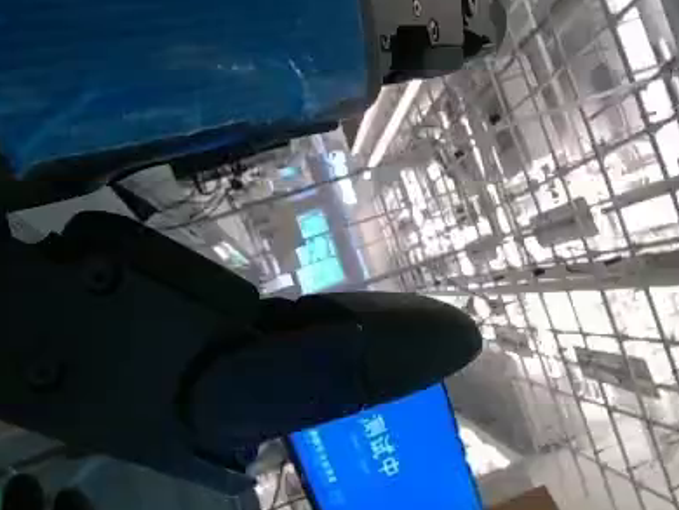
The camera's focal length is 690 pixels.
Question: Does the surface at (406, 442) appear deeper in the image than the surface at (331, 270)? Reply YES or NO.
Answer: NO

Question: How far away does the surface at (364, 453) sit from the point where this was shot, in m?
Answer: approx. 1.39 m

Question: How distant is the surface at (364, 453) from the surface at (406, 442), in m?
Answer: approx. 0.09 m

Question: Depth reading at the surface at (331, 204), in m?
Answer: approx. 5.76 m

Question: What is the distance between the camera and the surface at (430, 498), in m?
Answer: approx. 1.45 m

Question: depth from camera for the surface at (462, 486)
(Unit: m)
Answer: approx. 1.47 m

